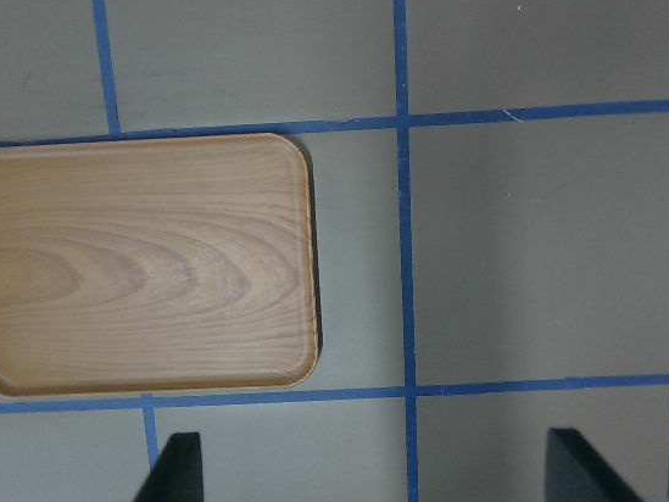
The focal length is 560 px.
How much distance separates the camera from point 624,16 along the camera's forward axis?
0.45 metres

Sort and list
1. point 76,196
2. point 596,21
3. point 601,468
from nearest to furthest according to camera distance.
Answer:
point 601,468
point 596,21
point 76,196

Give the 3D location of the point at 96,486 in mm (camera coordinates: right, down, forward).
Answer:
(-226, 224, 536)

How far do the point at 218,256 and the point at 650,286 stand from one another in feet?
1.23

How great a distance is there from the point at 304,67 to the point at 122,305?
10.25 inches

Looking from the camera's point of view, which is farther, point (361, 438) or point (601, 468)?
point (361, 438)

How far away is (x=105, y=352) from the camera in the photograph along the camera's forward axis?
0.51 meters

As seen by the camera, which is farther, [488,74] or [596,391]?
[596,391]

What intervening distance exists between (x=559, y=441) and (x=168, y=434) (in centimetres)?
45.5

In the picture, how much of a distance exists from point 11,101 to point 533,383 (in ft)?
1.69

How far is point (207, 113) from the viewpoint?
46.9cm

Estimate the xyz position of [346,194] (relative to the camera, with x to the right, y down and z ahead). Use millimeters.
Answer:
(10, -48, 481)

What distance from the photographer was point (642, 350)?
0.51 m

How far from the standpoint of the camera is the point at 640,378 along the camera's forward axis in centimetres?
51.0

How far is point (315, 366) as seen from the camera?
505 mm

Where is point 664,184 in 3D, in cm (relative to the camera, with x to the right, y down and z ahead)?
(27.8, -5.6, 47.8)

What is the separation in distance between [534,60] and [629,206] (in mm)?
148

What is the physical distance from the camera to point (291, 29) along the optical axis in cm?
45.6

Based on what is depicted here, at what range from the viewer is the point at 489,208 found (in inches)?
19.01

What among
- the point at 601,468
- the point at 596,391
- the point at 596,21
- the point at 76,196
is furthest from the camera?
the point at 596,391

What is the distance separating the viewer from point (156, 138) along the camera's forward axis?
47.4cm

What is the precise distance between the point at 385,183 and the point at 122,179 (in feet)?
0.74

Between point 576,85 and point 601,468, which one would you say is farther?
point 576,85
